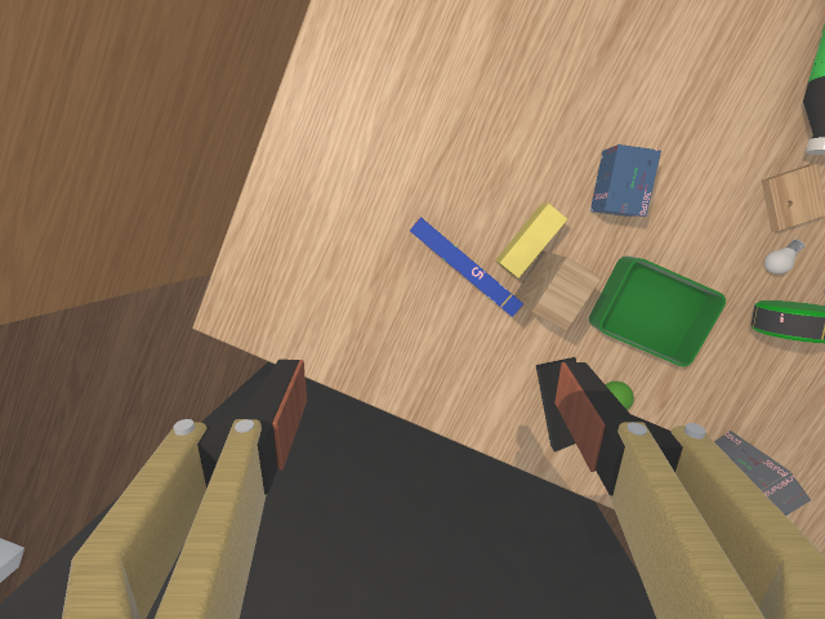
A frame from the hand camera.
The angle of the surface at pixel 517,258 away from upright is 90 degrees.
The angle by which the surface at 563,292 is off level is 0 degrees.
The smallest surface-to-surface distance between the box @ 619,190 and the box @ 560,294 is 2.7 in.
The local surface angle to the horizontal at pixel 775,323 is 66 degrees.
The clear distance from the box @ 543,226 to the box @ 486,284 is 0.7 in.
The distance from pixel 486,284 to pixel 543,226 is 4.0 in.
